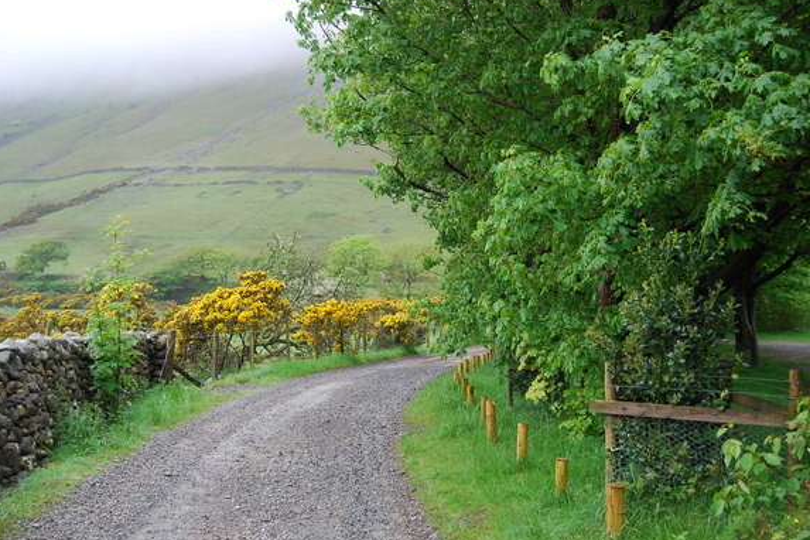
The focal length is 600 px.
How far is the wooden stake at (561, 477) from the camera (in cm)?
671.1
